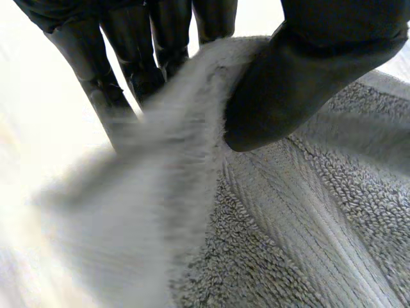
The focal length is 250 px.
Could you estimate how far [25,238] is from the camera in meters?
0.423

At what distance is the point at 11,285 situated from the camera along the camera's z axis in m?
0.406

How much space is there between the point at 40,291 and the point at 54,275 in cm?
2.8

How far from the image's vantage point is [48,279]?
16.51 inches

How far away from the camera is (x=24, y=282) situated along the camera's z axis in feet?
1.348

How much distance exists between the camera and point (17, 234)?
42.2 cm

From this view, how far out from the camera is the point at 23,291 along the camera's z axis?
0.408m

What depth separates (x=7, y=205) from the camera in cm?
42.7

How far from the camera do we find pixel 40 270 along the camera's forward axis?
16.51 inches

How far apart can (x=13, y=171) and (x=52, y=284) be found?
0.682 feet

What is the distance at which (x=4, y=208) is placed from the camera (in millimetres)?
425

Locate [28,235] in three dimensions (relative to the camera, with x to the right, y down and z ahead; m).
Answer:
(-0.303, 0.135, 0.426)

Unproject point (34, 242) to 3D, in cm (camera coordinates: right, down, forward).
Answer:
(-29.3, 14.7, 42.5)

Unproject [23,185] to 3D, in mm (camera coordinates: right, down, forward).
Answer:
(-320, 52, 439)
